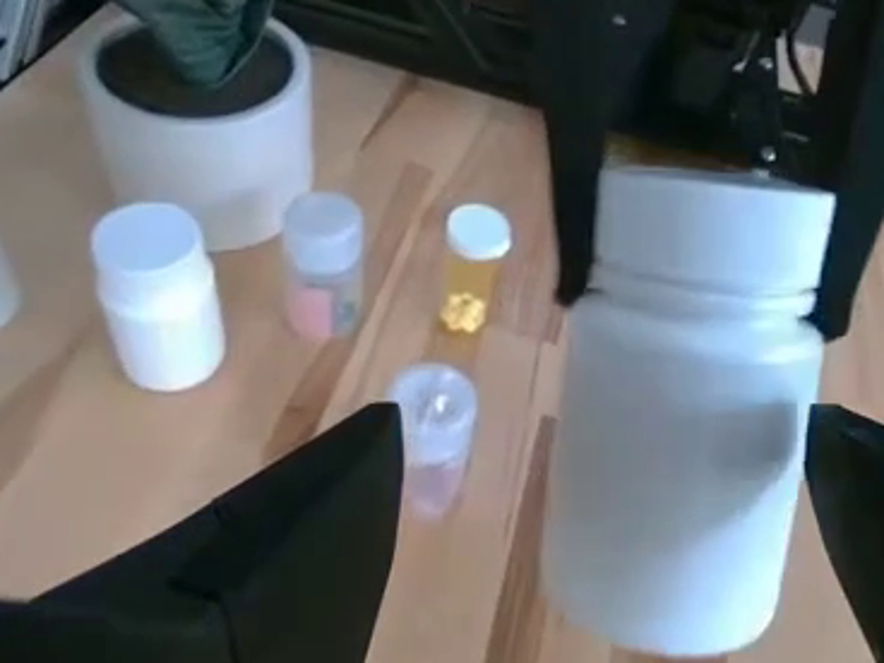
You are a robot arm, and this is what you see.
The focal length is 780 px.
If the bottle @ (697, 344) were nudged toward the picture's centre line, which way would it travel, right or left?
Answer: left
If I add a logo on one half, which half keeps it off the white ribbed cap @ (707, 229), left or right?
Answer: left
Turn the image a quarter turn counterclockwise. Which of the bottle @ (697, 344) or the white ribbed cap @ (707, 229) would then be further left?
Answer: the white ribbed cap
Which way should the bottle @ (697, 344) slide to get closer to the centre of the photo, right or left?
Answer: left
